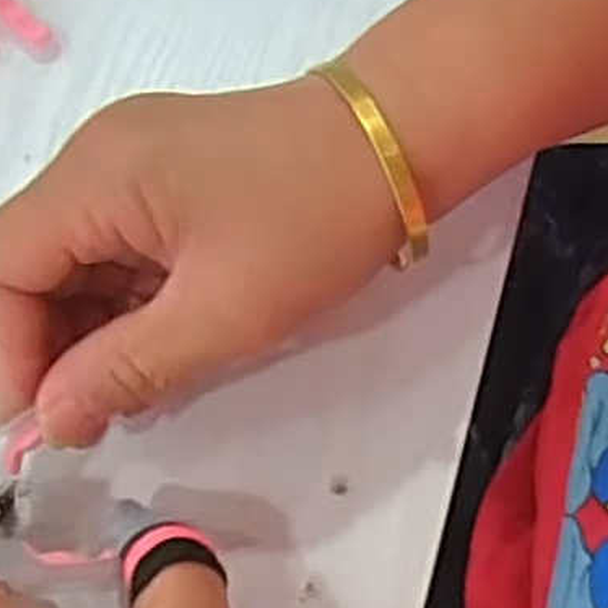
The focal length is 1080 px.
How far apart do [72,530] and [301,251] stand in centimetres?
10.3

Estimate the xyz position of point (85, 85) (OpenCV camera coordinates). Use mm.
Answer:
(-70, -70, 343)

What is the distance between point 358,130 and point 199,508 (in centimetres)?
11.0

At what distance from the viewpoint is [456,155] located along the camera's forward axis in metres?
0.253

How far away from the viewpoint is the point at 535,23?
256 mm

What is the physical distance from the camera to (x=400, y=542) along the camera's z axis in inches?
11.20

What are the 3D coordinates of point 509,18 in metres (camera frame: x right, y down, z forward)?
(0.050, -0.069, 0.257)

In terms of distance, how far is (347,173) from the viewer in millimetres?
240

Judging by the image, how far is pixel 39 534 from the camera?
28.7 centimetres

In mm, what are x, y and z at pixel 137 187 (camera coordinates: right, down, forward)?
(-36, -25, 234)

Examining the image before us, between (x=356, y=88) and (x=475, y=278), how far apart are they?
0.084m

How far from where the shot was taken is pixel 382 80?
9.98 inches

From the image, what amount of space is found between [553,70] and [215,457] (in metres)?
0.133

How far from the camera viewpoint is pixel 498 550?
417 mm

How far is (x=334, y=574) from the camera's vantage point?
0.281 meters

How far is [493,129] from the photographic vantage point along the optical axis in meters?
0.255
